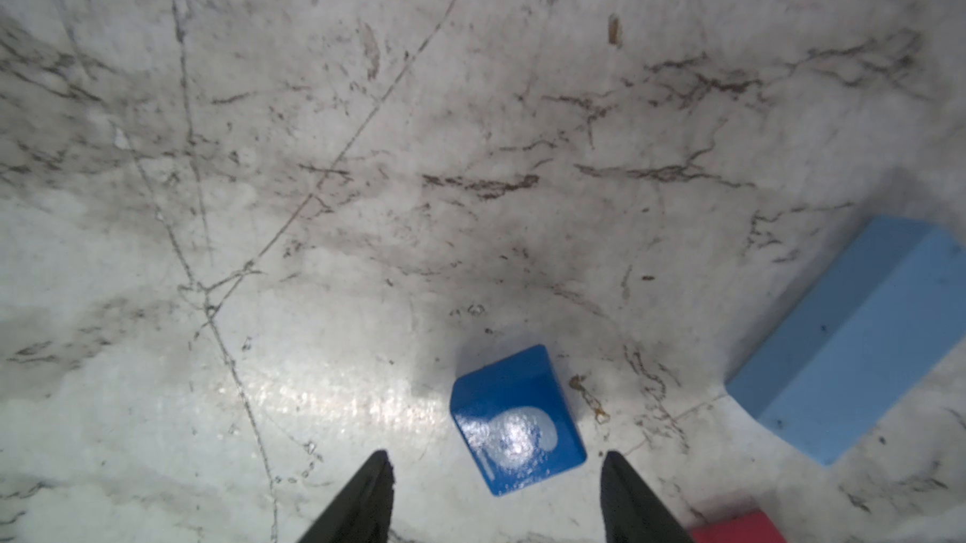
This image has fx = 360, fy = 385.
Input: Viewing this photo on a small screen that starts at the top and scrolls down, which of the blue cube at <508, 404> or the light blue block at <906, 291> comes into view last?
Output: The blue cube.
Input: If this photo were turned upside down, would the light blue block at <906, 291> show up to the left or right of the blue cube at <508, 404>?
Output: Left.
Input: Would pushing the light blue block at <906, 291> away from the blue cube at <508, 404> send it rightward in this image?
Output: Yes.
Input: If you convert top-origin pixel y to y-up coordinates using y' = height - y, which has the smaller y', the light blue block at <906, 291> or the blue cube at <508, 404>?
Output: The blue cube.
